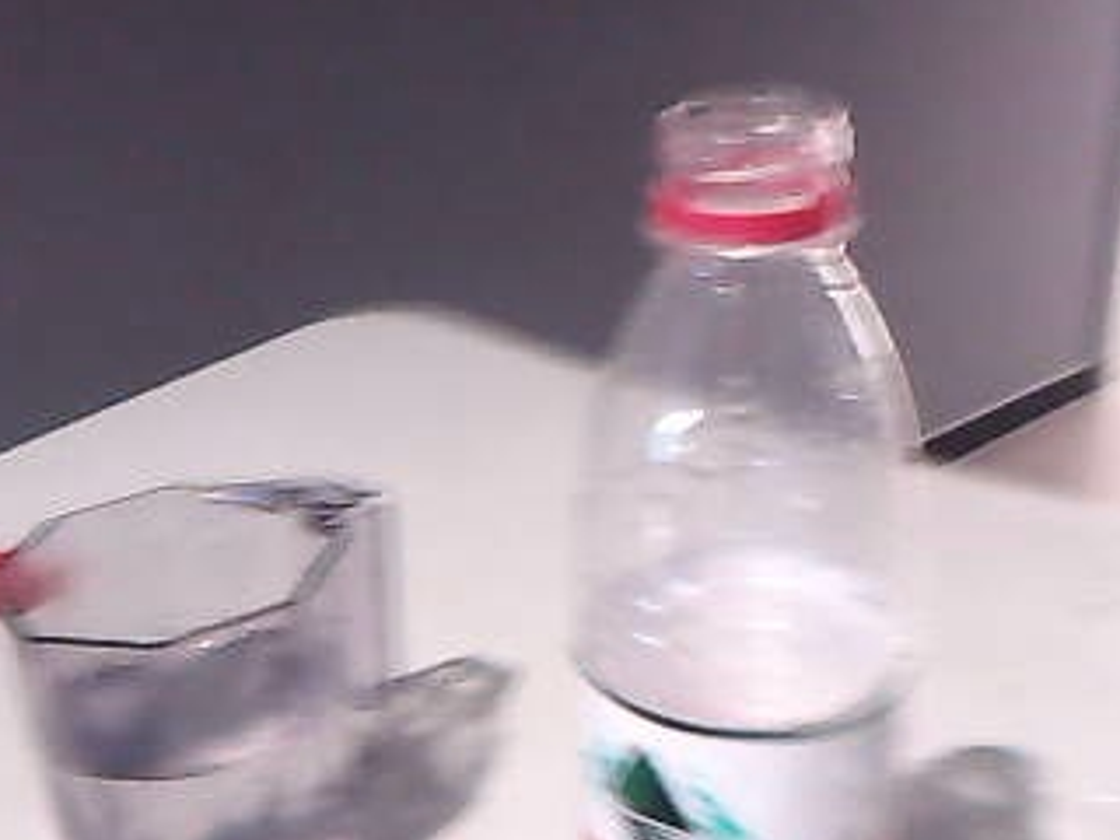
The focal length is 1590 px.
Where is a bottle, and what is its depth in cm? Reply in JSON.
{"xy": [740, 645], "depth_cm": 27.3}
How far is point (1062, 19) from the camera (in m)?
2.409
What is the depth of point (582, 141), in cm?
177.3
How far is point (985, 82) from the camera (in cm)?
232.2
